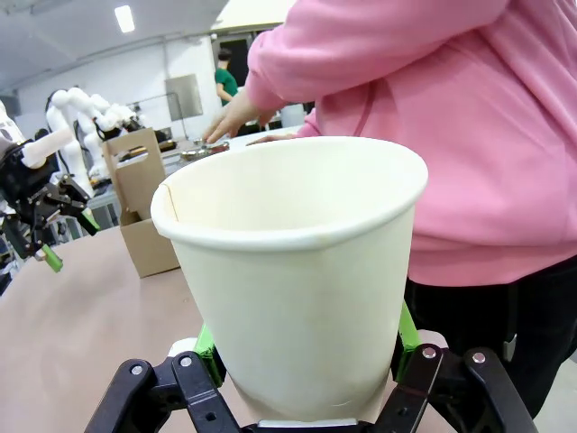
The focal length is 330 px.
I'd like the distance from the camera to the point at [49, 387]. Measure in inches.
around 11 in
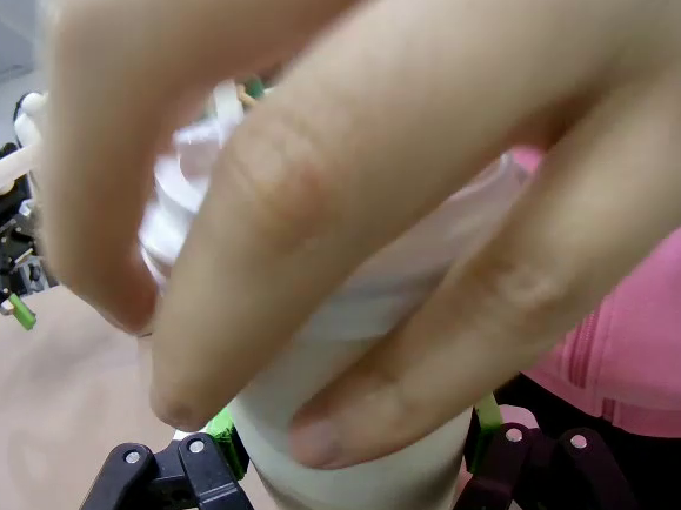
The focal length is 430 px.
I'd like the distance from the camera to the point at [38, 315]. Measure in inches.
around 24 in
